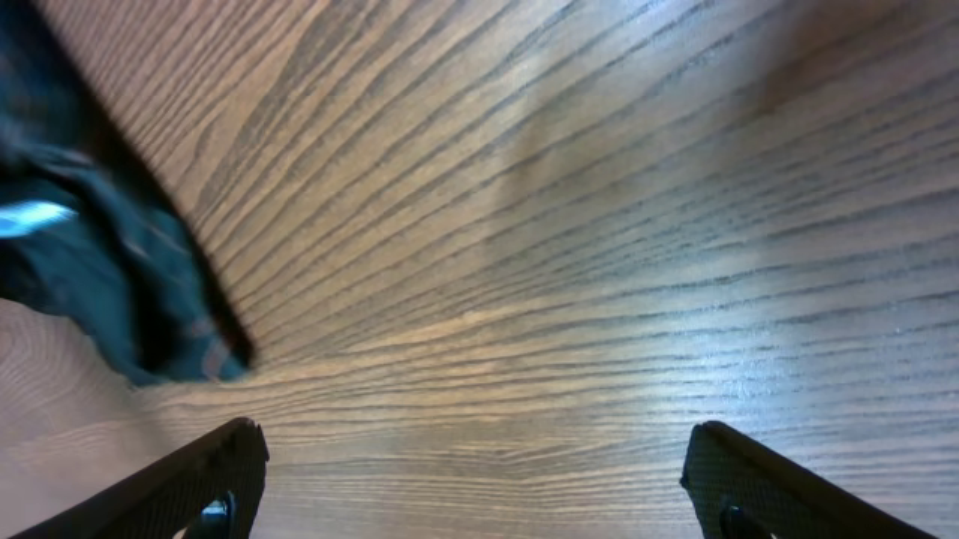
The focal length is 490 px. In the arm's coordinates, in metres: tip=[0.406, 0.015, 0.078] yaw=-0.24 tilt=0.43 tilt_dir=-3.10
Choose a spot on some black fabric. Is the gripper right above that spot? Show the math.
Black fabric: pixel (108, 270)
Spot straight below the gripper: (579, 251)
Gap right in the image ~ -0.277 m
Gap up in the image ~ -0.073 m
Image right, in the arm's axes = (cos(yaw), sin(yaw)) = (cos(-0.24), sin(-0.24)) = (0.971, -0.238)
Image up, in the arm's axes = (-sin(yaw), cos(yaw)) = (0.238, 0.971)
Move = gap right * image right + gap up * image up = -0.277 * (0.971, -0.238) + (-0.073) * (0.238, 0.971) = (-0.286, -0.005) m
Target = tip + move = (0.406, 0.015) + (-0.286, -0.005) = (0.120, 0.010) m
Length of the move = sqrt((-0.286)**2 + (-0.005)**2) = 0.286 m
Lined up (within 0.02 m)? 0.286 >= 0.02, so no
